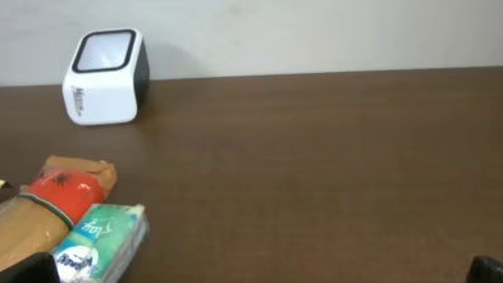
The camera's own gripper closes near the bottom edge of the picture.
how far is the teal packet away from the gripper tips
Tell me briefly.
Close to 24.4 centimeters.
